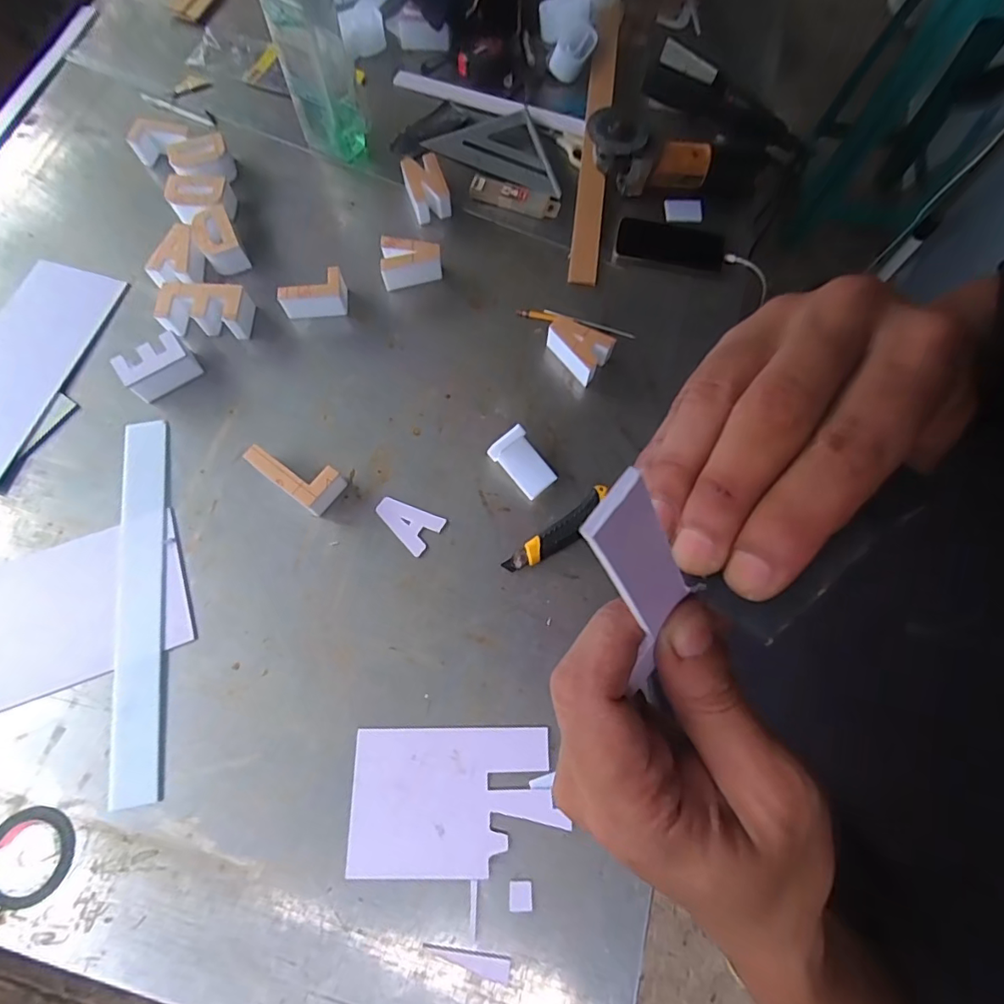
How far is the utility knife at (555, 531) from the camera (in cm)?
63.1
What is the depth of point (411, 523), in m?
0.642
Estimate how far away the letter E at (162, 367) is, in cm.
68.1
